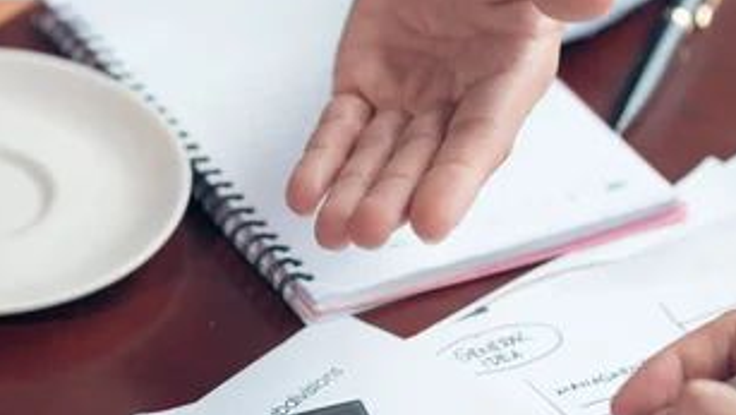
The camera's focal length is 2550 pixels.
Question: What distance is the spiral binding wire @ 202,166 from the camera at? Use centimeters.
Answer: 86.0 cm

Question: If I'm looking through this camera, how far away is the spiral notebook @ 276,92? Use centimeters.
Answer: 89.9 cm

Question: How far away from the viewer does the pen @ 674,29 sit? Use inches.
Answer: 36.9 in

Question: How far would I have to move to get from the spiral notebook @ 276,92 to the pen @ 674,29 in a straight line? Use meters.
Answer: 0.154 m

